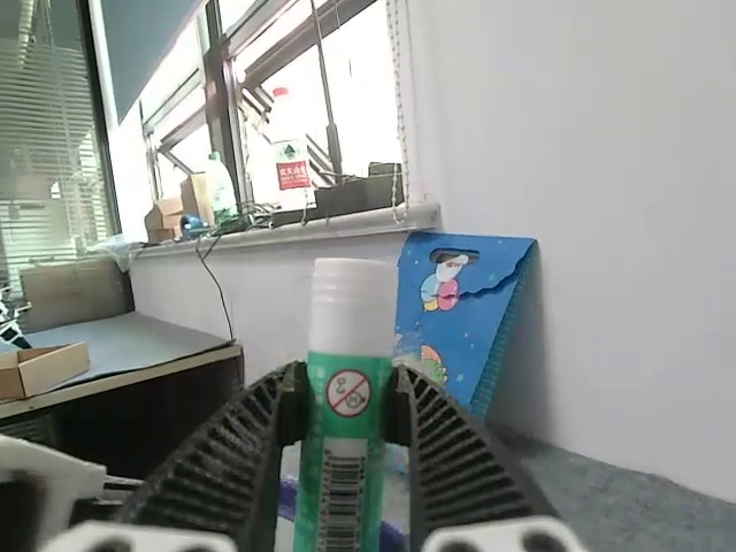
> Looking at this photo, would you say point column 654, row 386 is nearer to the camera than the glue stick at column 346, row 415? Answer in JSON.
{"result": false}
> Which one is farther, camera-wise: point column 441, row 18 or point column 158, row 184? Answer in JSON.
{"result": "point column 158, row 184"}
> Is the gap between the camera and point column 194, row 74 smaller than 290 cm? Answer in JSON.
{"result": true}
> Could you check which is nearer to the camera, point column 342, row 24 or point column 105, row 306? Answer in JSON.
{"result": "point column 342, row 24"}
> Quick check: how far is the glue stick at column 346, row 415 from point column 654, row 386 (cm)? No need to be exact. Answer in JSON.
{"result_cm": 42}
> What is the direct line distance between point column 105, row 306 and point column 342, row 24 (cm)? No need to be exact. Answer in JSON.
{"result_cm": 192}
